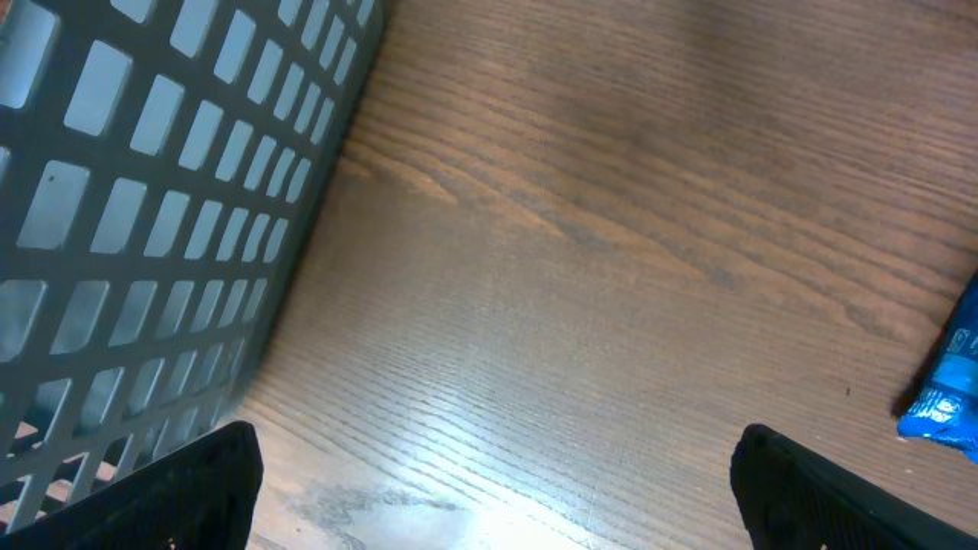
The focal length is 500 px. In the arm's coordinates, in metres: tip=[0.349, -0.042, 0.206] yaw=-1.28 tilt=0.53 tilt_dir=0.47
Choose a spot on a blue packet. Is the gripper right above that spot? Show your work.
Blue packet: at (939, 420)
Where the gripper would land: (525, 352)
Offset right in the image ≈ 0.225 m
Offset up in the image ≈ -0.031 m
Image right, in the arm's axes = (cos(yaw), sin(yaw)) = (cos(-1.28), sin(-1.28)) = (0.287, -0.958)
Image up, in the arm's axes = (-sin(yaw), cos(yaw)) = (0.958, 0.287)
Move = offset right × image right + offset up × image up = 0.225 × (0.287, -0.958) + (-0.031) × (0.958, 0.287) = (0.035, -0.224) m
Goal = tip + move = (0.349, -0.042) + (0.035, -0.224) = (0.384, -0.266) m
Length of the move = √(0.035² + (-0.224)²) = 0.227 m
Lined up (within 0.02 m)? 0.227 ≥ 0.02, so no
